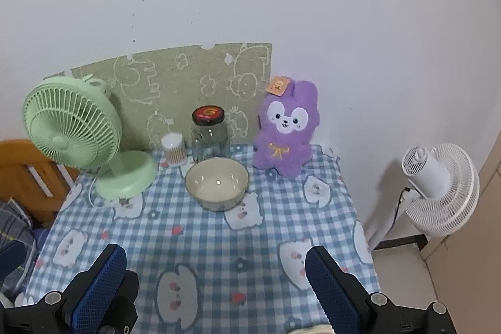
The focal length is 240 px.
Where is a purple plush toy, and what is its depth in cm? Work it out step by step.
Pixel: (290, 118)
Endpoints: (259, 121), (313, 132)
Apparent span = sqrt((313 - 259)**2 + (132 - 121)**2) = 55 px
Actual span ~ 12.3 cm
Distance from the camera = focal length * actual span / apparent span = 240 * 12.3 / 55 = 53.7 cm
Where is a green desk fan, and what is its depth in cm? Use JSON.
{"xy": [71, 121], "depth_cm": 34.4}
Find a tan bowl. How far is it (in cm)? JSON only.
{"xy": [218, 182], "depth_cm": 51.8}
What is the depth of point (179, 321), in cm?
34.5
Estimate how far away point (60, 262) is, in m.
0.43
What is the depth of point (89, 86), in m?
0.34
